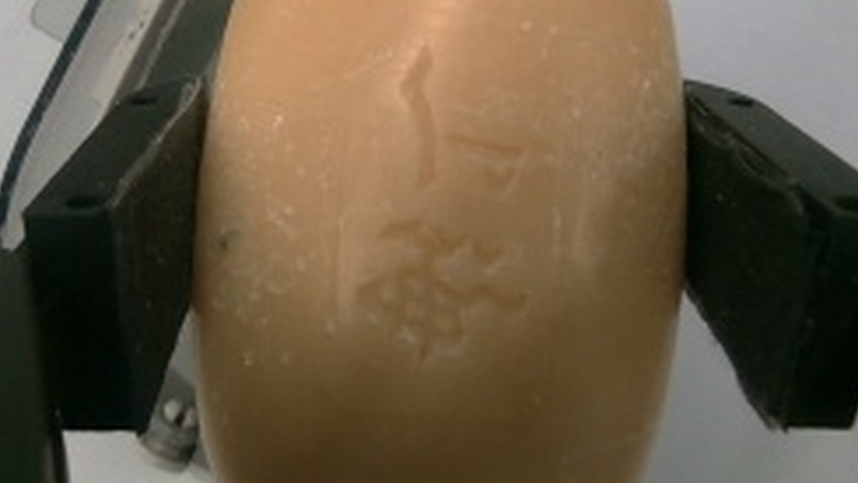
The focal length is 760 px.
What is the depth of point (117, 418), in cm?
7.5
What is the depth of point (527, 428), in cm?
7.6
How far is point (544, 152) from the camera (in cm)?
7.6
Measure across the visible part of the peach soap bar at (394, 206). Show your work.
Physical span: about 5.3 cm
Edges: (201, 206), (681, 206)
Span in pixels = 681 - 201 = 480 px
